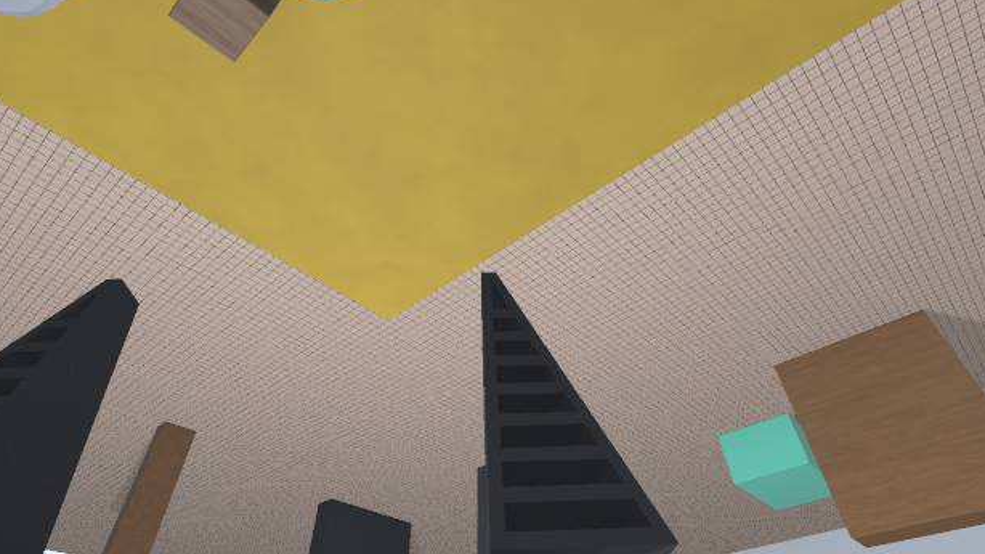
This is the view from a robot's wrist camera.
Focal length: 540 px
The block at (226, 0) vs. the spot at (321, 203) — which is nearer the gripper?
block at (226, 0)
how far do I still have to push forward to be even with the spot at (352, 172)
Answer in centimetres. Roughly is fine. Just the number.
32
